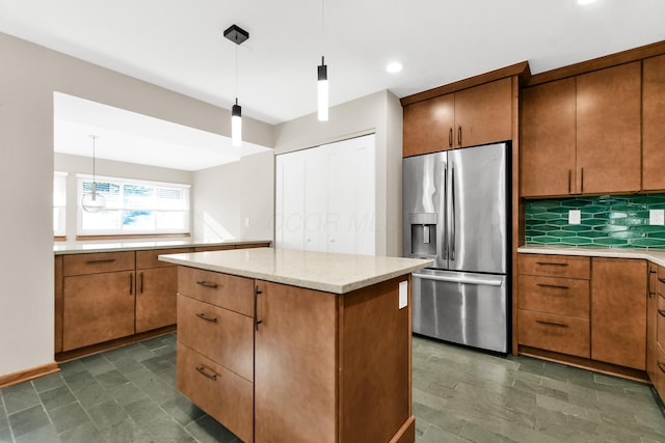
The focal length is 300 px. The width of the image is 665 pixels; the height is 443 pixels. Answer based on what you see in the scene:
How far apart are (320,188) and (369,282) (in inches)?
104

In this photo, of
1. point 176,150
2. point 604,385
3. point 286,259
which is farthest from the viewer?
point 176,150

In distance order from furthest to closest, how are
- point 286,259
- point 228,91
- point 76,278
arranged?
point 228,91
point 76,278
point 286,259

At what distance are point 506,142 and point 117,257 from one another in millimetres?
3638

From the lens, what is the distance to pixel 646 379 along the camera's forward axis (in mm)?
2156

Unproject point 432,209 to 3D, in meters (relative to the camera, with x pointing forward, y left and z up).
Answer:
(3.00, -1.00, 0.12)

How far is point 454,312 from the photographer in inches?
111

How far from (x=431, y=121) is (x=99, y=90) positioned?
121 inches

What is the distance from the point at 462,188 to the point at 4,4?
140 inches

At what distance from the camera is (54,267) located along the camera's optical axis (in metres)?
2.41

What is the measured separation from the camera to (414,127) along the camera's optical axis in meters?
3.23

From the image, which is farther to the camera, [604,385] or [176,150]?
[176,150]

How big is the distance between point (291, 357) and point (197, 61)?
2.54m

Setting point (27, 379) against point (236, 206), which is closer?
point (27, 379)

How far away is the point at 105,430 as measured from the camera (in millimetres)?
1659

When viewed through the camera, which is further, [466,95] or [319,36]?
[466,95]

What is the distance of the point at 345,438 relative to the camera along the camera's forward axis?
114 centimetres

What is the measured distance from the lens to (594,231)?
9.08 feet

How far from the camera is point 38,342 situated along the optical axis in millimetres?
2279

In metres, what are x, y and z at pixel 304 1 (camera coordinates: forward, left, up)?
(1.88, 0.17, 1.37)

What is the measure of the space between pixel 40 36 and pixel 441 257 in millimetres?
3683

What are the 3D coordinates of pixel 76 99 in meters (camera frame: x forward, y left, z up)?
(2.51, 2.12, 1.02)

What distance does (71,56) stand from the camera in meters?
2.45
